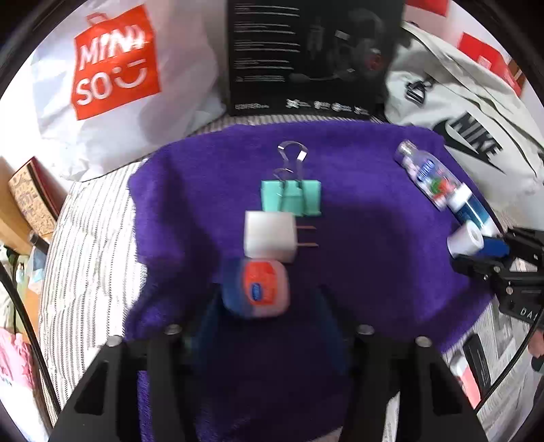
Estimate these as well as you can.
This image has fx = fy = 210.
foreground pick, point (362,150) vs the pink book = Can't see any pink book.
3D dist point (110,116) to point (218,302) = 17.7 centimeters.
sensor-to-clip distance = 14.6 centimeters.
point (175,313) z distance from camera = 9.0 centimeters.
